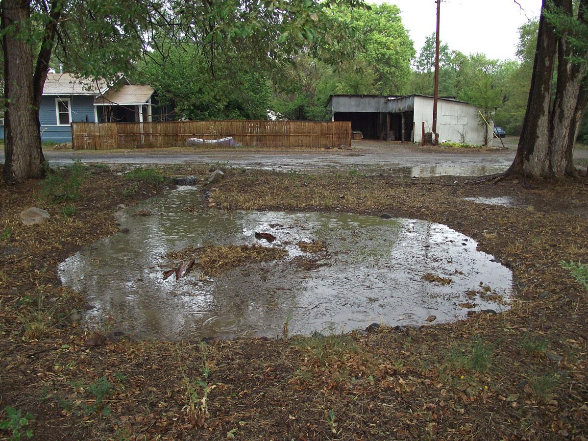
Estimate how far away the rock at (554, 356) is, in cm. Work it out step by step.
Endpoints: (545, 353), (561, 360)
Real size ≈ 12.9 cm
Size in the image = √((561 - 545)² + (360 - 353)²) = 17 px
Focal length ≈ 470 px
Distance from the camera = focal length · real size / size in the image = 470 · 12.9 / 17 = 356.6 cm
